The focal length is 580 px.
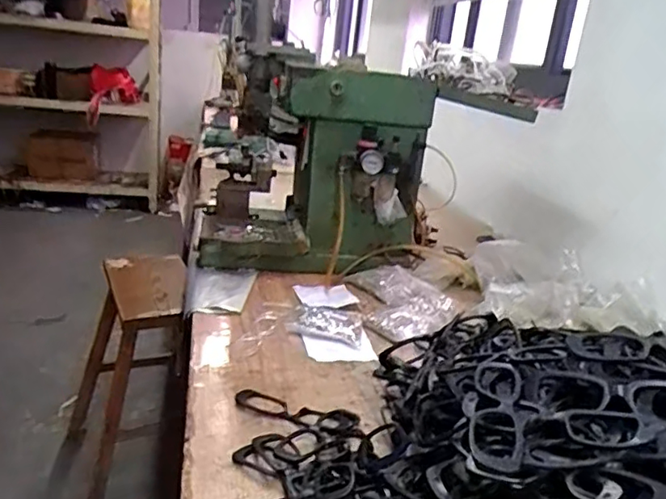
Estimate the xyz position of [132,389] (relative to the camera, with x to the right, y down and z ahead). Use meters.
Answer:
(-0.961, 0.671, 2.757)

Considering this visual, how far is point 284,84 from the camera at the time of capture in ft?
4.10

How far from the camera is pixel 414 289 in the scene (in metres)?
1.20

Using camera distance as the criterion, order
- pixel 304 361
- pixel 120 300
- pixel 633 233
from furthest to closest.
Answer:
pixel 120 300 > pixel 633 233 > pixel 304 361

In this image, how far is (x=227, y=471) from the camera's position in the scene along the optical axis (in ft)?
2.21

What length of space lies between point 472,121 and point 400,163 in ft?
1.49

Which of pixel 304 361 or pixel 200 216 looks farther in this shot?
pixel 200 216

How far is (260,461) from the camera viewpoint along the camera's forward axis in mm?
681

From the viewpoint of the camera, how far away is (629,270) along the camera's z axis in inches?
50.33

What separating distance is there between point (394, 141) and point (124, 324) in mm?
889

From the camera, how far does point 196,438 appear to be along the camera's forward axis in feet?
2.39

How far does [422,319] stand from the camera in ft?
3.73

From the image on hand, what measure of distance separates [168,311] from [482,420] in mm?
1222

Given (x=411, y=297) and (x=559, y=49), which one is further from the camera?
(x=559, y=49)

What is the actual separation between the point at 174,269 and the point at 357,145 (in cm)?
92.8

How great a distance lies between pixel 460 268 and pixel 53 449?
173.5 centimetres

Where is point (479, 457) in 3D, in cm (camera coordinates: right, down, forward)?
(11.8, 16.7, 46.2)

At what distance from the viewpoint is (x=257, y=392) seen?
828 millimetres

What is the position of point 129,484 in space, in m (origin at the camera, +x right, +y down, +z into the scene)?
(-0.637, 0.735, 1.805)

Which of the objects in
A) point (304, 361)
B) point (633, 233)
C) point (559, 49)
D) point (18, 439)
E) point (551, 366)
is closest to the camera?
point (551, 366)

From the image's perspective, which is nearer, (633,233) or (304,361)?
(304,361)

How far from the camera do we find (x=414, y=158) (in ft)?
3.98

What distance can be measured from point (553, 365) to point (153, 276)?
144.5 cm
